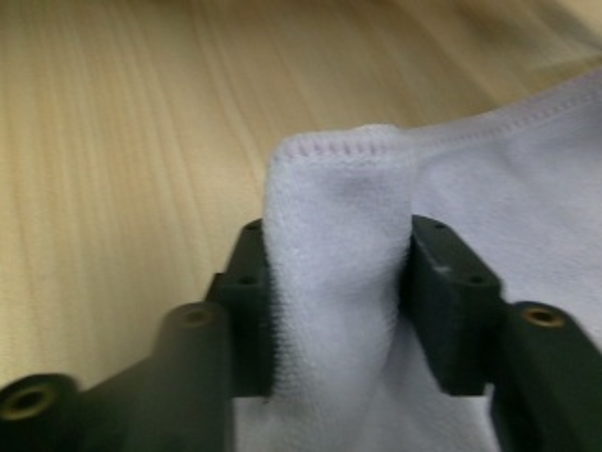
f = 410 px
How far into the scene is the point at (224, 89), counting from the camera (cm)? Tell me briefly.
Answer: The distance from the camera to the point at (224, 89) is 14.6 centimeters.
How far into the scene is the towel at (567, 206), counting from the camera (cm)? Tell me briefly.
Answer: The distance from the camera to the towel at (567, 206) is 11.5 centimeters.
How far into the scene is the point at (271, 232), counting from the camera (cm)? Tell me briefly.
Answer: The distance from the camera to the point at (271, 232) is 8.2 centimeters.
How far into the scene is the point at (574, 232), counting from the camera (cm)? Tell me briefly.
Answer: The distance from the camera to the point at (574, 232) is 10.8 centimeters.
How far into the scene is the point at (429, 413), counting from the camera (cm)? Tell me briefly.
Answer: The distance from the camera to the point at (429, 413) is 8.3 centimeters.
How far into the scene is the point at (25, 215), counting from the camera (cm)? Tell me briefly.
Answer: The distance from the camera to the point at (25, 215) is 12.0 centimeters.
